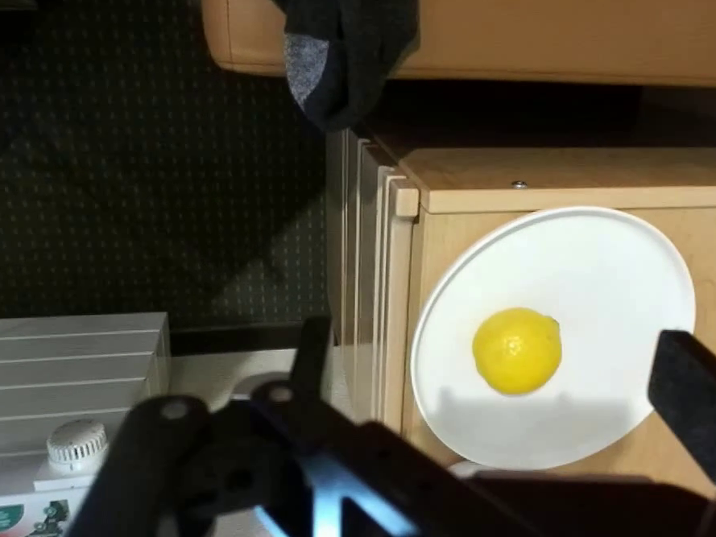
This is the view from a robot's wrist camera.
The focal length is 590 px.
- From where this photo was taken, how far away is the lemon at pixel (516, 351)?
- 45.6 cm
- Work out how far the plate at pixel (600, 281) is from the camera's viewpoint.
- 50.5 cm
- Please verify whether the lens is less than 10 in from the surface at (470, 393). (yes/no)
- no
